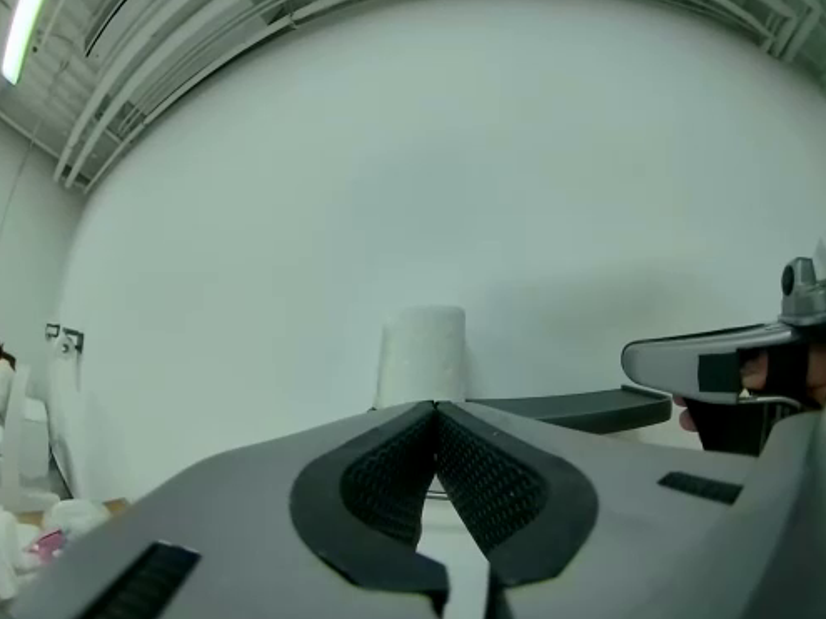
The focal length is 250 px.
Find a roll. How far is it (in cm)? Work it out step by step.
Location: (421, 352)
Edges: (379, 357), (466, 357)
Size in pixels = 466 − 379 = 87 px
Physical size ≈ 8.1 cm
Distance = focal length × physical size / size in pixels = 250 × 8.1 / 87 = 23.3 cm
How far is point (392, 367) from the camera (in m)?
0.219
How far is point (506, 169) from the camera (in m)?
0.382
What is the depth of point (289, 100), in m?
0.609
